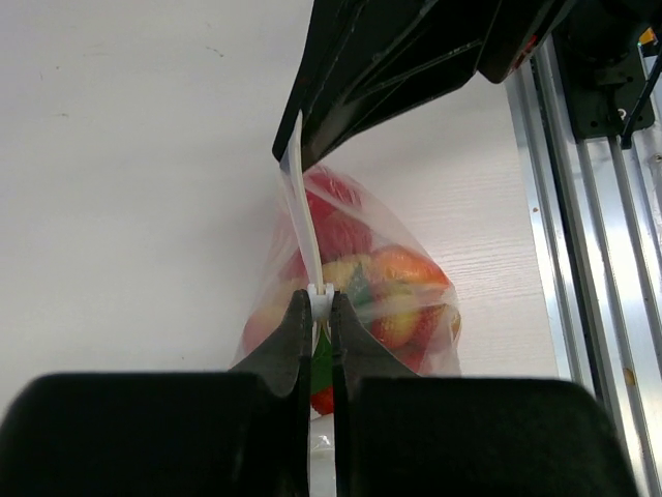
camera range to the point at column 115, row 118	17 inches.
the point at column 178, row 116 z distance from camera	17 inches.
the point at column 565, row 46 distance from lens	15 inches.
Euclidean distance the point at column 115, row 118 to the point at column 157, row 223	5 inches.
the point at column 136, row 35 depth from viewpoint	18 inches.
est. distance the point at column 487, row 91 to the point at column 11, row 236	21 inches.
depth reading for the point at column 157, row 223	16 inches.
